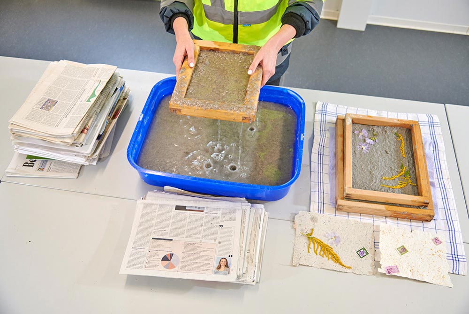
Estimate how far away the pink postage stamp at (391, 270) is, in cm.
127.3
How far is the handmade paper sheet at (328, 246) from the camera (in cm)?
134.0
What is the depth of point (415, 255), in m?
1.304
